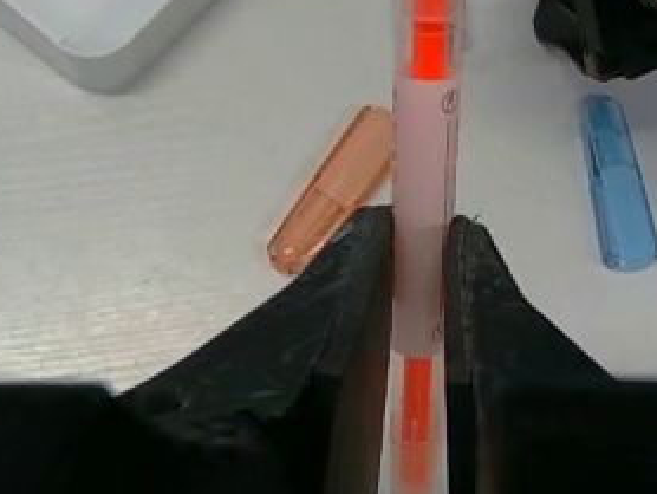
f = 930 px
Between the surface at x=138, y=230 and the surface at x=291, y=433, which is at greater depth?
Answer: The surface at x=138, y=230.
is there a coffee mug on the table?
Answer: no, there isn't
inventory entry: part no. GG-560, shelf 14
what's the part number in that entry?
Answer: GG-560
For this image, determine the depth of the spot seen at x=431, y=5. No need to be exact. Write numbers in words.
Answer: Thirteen centimetres.
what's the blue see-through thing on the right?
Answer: a pen or marker cap
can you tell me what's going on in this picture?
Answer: a black gripper is holding a pale marker with bright orange-red ends above a light tabletop, with an orange cap and a blue cap lying nearby.
